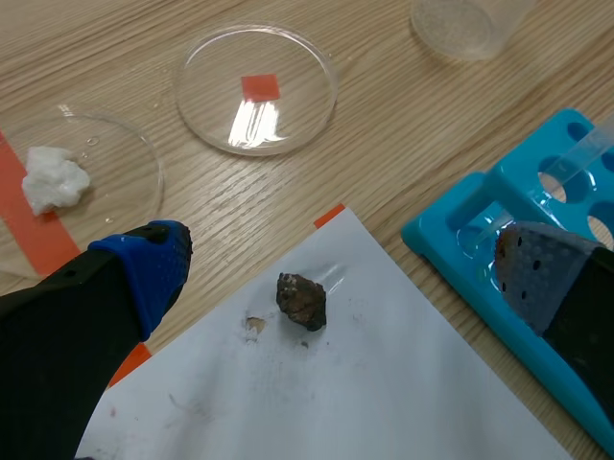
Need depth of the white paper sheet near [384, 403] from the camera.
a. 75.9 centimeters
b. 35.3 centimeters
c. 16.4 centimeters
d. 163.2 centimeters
c
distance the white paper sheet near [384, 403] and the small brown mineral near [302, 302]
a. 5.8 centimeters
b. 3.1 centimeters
a
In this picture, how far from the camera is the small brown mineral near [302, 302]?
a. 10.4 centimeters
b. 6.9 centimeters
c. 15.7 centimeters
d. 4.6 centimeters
c
